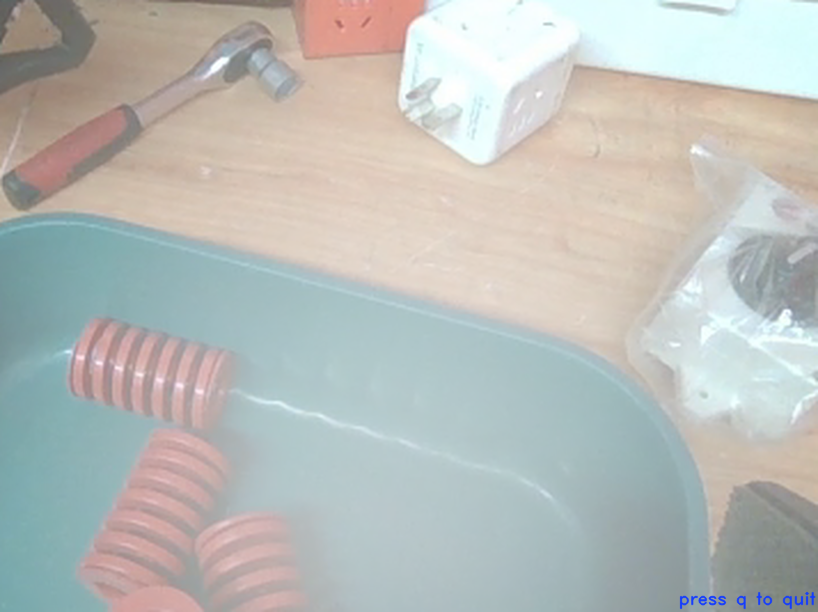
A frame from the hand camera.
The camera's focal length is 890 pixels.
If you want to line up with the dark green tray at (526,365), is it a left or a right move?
right
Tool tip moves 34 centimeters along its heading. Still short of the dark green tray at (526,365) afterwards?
No
